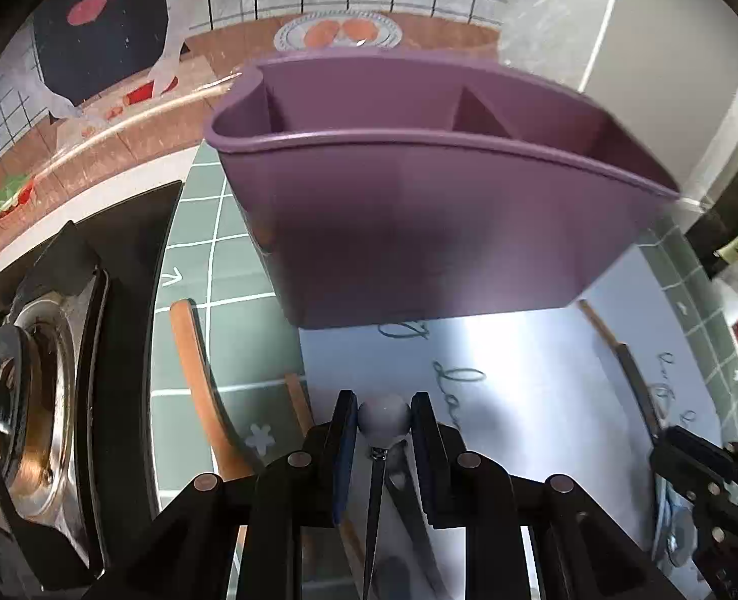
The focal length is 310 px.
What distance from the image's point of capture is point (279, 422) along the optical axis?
127mm

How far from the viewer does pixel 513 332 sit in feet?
0.515

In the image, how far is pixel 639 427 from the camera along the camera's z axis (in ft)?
0.408

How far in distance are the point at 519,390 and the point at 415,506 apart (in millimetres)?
77

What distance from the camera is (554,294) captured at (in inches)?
5.91

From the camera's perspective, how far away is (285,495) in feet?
0.205

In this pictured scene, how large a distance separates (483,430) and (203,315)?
0.154 meters

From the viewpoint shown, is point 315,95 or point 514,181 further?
point 315,95

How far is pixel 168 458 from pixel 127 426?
3.3 centimetres

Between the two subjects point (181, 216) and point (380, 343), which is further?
point (181, 216)

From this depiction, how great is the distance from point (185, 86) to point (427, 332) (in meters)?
0.311

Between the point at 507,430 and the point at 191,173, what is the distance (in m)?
0.291

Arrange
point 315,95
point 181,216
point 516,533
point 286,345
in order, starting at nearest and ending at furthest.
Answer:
point 516,533 < point 315,95 < point 286,345 < point 181,216

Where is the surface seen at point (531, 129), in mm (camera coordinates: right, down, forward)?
(86, -94, 132)

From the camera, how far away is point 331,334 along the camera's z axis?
15.2 cm

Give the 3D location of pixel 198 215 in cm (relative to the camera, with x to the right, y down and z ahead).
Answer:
(-12.1, -6.1, 19.1)

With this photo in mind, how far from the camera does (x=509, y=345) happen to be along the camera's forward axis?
0.153 m

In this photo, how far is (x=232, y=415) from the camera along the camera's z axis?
0.126 m

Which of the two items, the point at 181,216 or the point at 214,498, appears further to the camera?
the point at 181,216

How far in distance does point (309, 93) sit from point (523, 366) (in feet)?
0.554

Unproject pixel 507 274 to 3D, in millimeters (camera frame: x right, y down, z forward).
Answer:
(60, -12, 126)

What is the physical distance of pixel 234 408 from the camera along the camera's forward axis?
128 mm

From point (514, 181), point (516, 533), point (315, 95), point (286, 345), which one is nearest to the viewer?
point (516, 533)
